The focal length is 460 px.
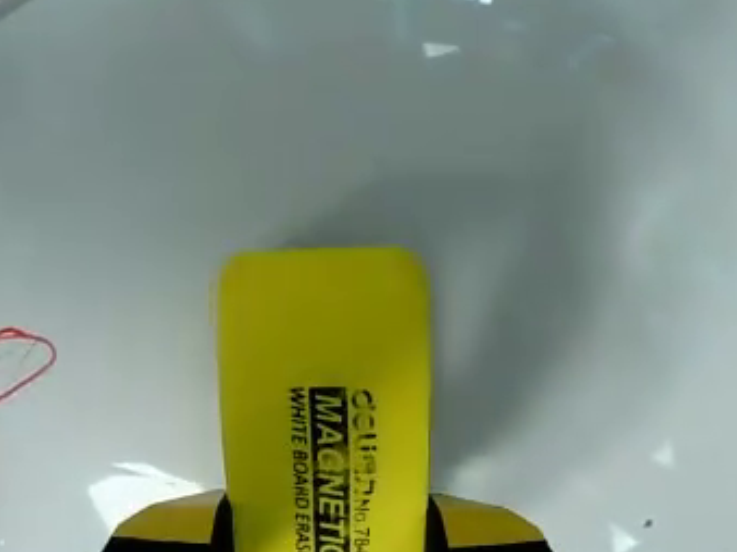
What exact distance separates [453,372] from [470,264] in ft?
0.110

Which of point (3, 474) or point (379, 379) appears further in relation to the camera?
point (3, 474)

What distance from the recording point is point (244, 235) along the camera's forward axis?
0.428 ft

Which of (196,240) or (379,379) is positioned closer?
(379,379)

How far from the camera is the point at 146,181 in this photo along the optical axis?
5.02 inches

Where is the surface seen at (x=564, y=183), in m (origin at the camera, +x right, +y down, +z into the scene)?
(0.067, -0.032, 0.144)

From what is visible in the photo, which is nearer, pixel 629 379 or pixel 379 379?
pixel 379 379

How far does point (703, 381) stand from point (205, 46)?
0.226 m

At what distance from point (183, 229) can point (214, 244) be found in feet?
0.035

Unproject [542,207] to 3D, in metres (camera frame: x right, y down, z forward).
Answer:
(0.057, -0.023, 0.143)

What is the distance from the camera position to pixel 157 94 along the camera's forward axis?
5.09 inches

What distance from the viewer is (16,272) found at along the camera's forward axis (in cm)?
12.0

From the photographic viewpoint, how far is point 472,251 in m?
0.139

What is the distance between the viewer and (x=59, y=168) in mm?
124

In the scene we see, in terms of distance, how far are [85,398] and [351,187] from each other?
0.107m

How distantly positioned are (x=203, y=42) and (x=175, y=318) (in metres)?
0.092

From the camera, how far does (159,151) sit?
0.129 metres

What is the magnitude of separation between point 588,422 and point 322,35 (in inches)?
6.24

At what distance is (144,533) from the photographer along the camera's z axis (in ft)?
0.234

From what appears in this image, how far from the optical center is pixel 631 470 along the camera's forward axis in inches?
5.62

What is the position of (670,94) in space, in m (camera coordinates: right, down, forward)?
(0.131, -0.079, 0.155)
